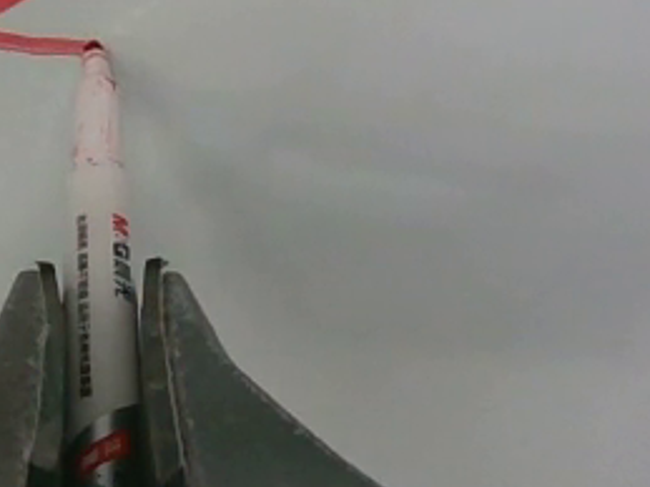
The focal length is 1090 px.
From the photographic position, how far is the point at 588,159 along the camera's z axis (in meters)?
0.185

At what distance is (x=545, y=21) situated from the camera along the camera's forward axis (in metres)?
0.171

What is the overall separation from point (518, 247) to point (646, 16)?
0.151 feet

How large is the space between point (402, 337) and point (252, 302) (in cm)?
2.9

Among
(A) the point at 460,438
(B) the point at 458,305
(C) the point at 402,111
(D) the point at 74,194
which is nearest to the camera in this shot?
(D) the point at 74,194

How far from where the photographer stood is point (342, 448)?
0.758 feet

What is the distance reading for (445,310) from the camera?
0.678 feet

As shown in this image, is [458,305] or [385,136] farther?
[458,305]

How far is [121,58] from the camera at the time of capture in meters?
0.179

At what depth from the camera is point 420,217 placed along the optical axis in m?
0.195

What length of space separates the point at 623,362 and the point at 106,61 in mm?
108

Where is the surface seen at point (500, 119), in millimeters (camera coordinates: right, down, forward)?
(27, -20, 182)

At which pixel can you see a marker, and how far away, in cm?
[96,197], 15.2 cm

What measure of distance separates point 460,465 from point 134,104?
0.334 feet

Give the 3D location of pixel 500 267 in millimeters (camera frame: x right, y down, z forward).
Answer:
(30, 4, 200)

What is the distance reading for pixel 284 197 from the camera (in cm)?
19.4

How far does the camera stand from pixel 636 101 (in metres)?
0.178

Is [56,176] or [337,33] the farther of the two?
[56,176]
